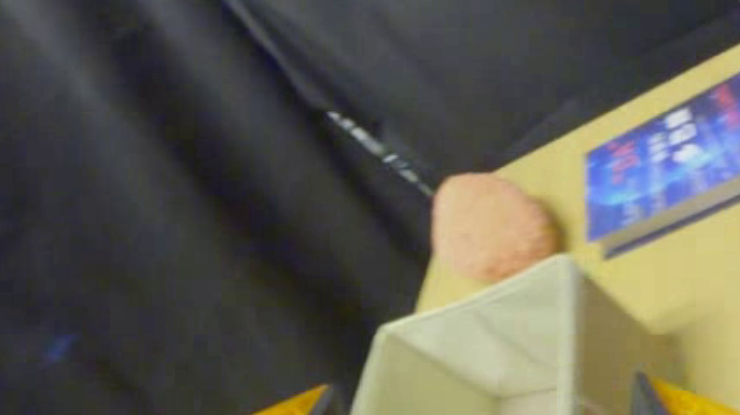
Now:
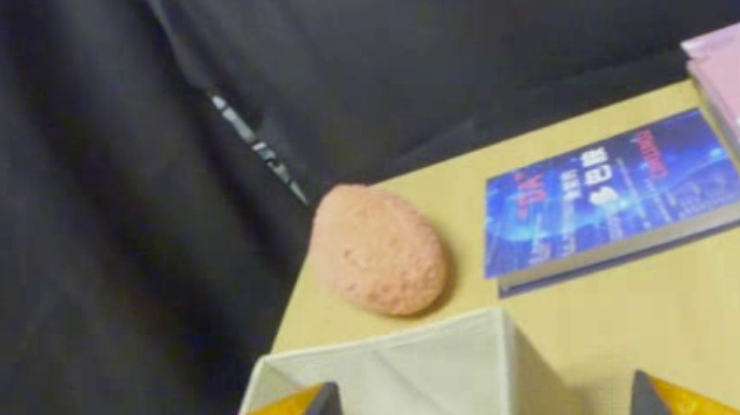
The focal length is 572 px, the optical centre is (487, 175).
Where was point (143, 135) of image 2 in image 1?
[276, 155]
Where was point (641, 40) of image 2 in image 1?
[716, 1]
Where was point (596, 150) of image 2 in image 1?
[680, 111]
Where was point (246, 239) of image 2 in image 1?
[382, 237]
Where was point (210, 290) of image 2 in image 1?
[353, 285]
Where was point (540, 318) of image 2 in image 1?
[636, 274]
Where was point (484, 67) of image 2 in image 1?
[576, 51]
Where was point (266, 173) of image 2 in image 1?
[394, 177]
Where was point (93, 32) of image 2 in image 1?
[212, 71]
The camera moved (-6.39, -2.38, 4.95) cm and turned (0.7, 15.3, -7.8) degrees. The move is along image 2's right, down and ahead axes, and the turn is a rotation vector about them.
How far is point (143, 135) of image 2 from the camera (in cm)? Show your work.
Same point in image 1: (276, 155)
Lens distortion: too large to triangulate
Depth by eye ≈ 76.5 cm
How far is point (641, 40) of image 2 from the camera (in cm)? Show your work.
Same point in image 1: (716, 1)
Lens distortion: too large to triangulate
Depth by eye ≈ 80.6 cm
